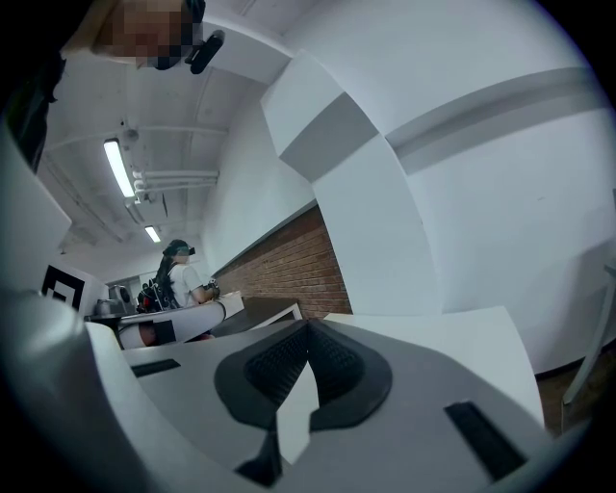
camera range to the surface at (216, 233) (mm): 2661
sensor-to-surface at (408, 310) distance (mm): 488
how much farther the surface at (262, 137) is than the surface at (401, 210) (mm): 603
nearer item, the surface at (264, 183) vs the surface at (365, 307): surface at (365, 307)
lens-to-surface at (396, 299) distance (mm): 522
